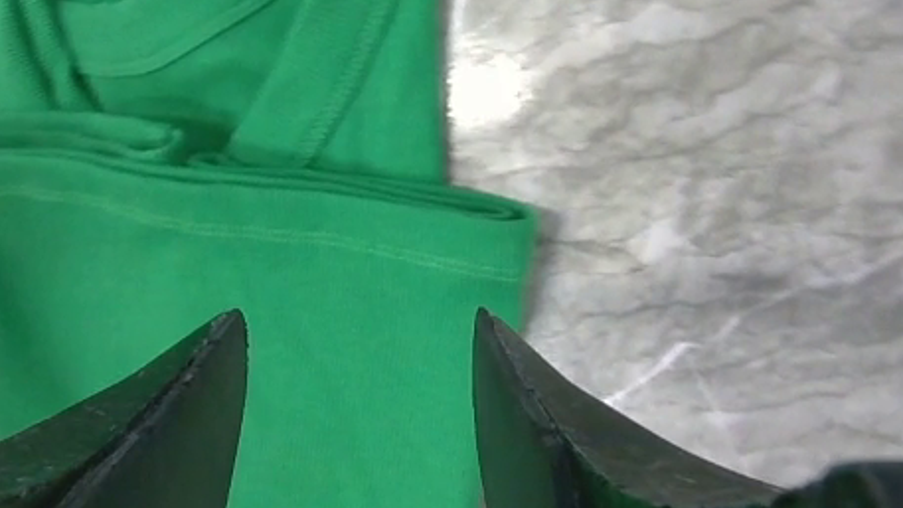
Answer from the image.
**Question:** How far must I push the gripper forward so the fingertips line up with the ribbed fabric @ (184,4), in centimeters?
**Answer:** 13 cm

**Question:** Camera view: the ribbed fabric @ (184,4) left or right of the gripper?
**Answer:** Left

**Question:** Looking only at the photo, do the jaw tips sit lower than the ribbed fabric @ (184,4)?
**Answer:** Yes

